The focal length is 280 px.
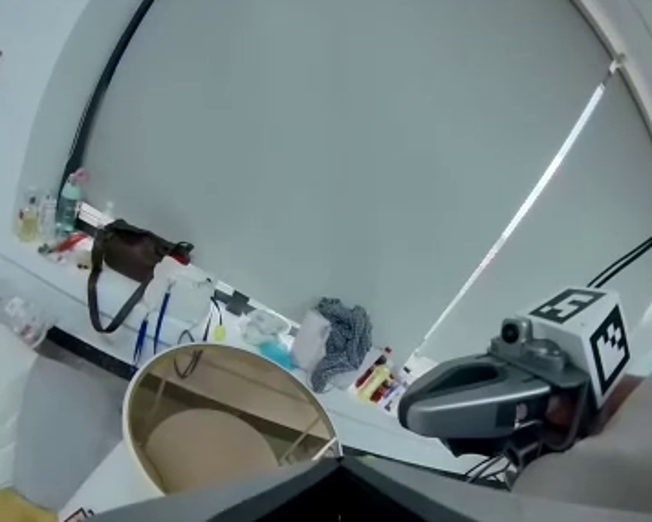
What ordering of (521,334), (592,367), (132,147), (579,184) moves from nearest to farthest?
(592,367)
(521,334)
(132,147)
(579,184)

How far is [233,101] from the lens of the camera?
96.8 centimetres

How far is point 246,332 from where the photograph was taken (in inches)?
41.52

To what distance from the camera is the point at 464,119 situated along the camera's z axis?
102.5 cm

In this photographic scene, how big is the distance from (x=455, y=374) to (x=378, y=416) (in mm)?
1146

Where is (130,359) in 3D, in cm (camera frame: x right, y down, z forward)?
(-78.2, 35.5, 92.7)

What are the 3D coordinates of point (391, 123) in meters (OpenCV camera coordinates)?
(0.237, -0.530, 1.019)

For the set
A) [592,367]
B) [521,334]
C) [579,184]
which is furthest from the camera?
[579,184]

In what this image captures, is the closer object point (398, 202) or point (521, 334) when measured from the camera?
point (521, 334)

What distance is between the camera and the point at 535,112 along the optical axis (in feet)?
3.345

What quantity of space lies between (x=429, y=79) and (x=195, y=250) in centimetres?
113.5

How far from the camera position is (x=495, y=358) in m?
0.203

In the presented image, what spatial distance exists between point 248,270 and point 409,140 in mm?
815

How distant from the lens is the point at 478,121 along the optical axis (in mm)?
1027

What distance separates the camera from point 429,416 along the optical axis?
0.151 meters

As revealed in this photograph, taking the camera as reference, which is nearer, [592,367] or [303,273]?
[592,367]

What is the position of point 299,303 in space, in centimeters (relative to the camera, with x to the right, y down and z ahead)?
(-11.5, 17.8, 117.0)

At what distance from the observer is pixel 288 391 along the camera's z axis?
95.5cm

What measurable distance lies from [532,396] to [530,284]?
4.653ft

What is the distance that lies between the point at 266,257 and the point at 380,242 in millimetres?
462

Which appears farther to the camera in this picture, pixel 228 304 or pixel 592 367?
pixel 228 304

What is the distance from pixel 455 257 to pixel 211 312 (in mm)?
1035

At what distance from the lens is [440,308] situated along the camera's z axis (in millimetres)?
1222
